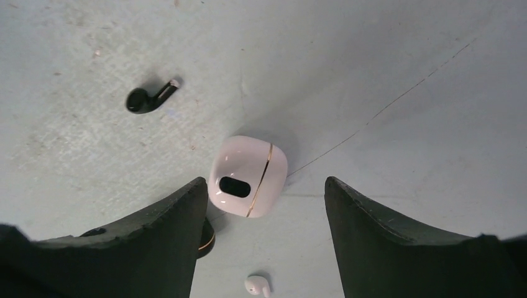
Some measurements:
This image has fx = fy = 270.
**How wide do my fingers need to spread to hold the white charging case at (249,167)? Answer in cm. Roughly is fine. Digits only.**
4

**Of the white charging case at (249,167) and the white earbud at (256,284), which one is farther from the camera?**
white earbud

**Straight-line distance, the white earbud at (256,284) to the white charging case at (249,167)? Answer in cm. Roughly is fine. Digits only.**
13

